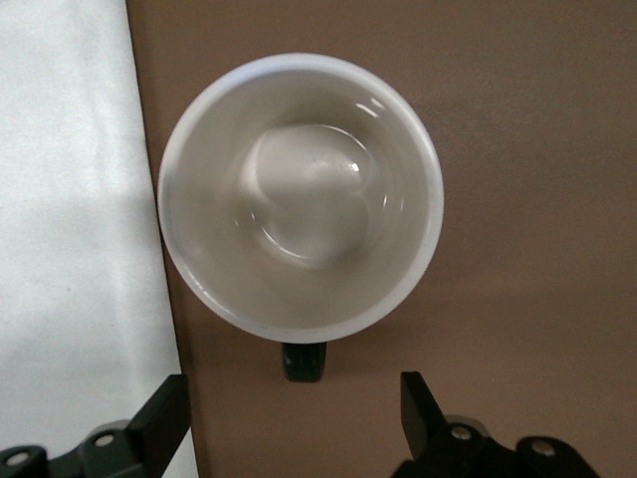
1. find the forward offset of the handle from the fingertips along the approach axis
0.008 meters
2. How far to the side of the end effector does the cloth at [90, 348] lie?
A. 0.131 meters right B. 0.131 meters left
B
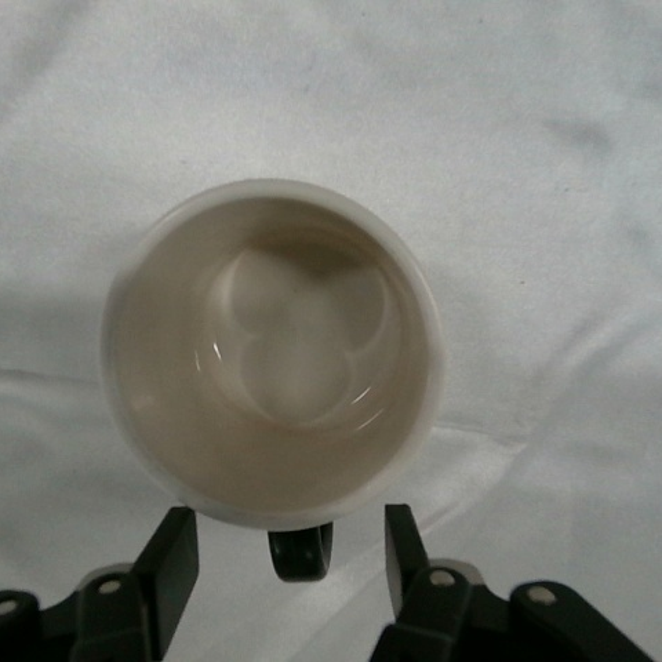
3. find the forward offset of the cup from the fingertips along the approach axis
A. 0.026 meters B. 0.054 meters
B
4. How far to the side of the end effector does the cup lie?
0.010 meters left
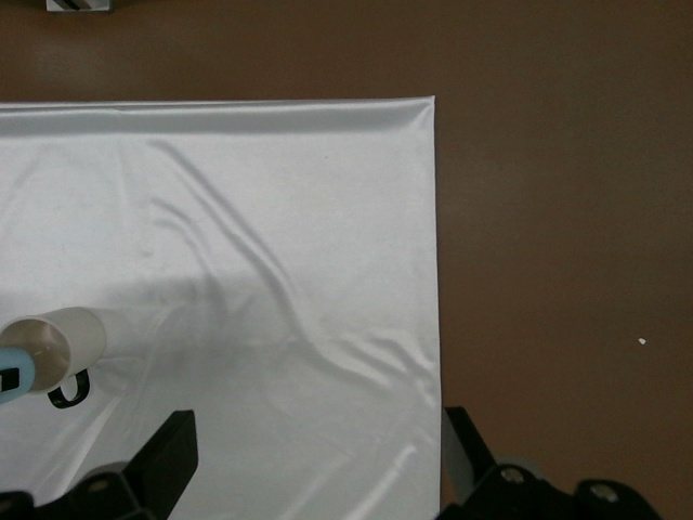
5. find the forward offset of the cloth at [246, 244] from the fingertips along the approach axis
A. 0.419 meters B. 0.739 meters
A
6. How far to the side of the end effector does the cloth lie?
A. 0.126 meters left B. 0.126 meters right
A
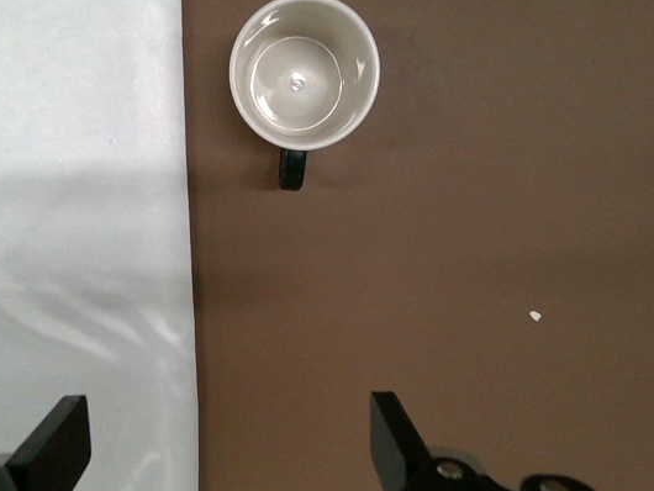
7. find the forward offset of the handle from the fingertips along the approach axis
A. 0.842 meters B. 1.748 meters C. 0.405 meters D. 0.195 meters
D
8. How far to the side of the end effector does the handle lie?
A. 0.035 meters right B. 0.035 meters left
A
